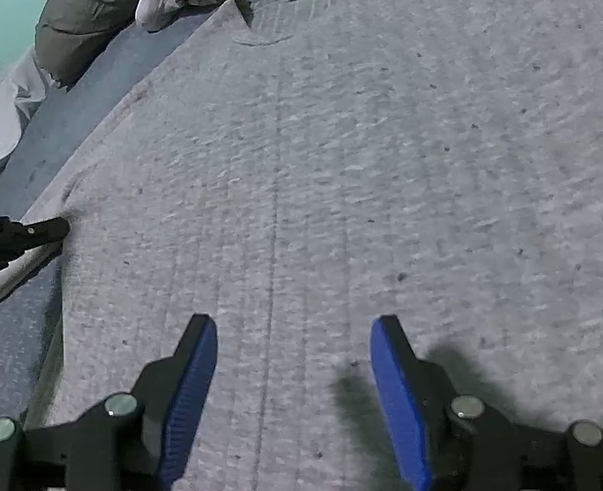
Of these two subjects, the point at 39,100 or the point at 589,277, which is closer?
the point at 589,277

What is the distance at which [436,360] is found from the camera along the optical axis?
13.8 centimetres

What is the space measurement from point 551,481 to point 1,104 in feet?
5.002

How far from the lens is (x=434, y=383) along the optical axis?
91mm

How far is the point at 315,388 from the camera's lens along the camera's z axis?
6.37 inches

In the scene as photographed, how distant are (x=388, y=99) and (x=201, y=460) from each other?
0.675 feet

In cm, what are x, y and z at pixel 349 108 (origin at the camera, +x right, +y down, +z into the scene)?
(2.8, -7.8, 23.1)

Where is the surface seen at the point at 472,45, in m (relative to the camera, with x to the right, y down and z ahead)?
(0.093, -0.106, 0.196)

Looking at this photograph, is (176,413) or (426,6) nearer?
(176,413)

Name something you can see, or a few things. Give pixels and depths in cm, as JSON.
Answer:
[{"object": "grey long-sleeved sweater", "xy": [397, 173], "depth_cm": 19.0}]

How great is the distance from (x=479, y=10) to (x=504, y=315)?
17.7 cm

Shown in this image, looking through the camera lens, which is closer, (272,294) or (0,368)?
(272,294)

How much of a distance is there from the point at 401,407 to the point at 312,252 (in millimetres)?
114

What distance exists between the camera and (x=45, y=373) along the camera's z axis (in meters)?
0.306

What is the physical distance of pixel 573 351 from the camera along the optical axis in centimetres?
10.9

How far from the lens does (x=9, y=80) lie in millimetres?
1073

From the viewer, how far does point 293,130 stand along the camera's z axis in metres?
0.248

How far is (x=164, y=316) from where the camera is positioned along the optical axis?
0.745ft
